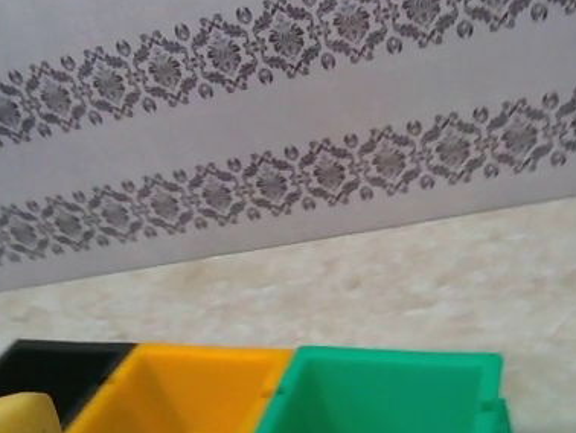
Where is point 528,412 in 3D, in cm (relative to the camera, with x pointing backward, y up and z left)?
(-35.8, -12.1, -14.7)

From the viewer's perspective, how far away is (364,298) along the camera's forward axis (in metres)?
0.507

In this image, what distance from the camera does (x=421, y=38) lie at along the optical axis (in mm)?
491

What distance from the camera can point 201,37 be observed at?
21.01 inches

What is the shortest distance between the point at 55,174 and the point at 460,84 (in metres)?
0.420

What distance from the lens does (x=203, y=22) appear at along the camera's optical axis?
52.6cm

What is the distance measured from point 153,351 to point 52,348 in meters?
0.094

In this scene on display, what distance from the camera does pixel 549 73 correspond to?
480 mm

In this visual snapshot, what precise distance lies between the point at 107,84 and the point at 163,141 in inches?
2.85

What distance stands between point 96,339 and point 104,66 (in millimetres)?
256

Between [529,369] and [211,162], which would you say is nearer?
[529,369]

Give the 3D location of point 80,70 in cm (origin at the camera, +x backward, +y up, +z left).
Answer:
(-57.7, 13.6, 19.3)

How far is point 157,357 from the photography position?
0.401 m

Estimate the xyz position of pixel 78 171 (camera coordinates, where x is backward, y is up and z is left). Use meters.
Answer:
(-0.638, 0.047, 0.213)

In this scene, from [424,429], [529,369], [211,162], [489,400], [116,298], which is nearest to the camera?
[489,400]

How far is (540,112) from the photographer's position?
1.636ft

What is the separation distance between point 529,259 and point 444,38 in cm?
19.7

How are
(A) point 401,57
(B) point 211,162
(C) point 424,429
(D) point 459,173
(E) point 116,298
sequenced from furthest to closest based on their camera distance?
1. (E) point 116,298
2. (B) point 211,162
3. (D) point 459,173
4. (A) point 401,57
5. (C) point 424,429

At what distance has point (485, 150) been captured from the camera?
0.528 metres

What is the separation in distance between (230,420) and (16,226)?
40.9 centimetres

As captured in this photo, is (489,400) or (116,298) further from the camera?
(116,298)

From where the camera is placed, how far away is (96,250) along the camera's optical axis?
0.688m

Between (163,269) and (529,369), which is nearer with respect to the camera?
(529,369)
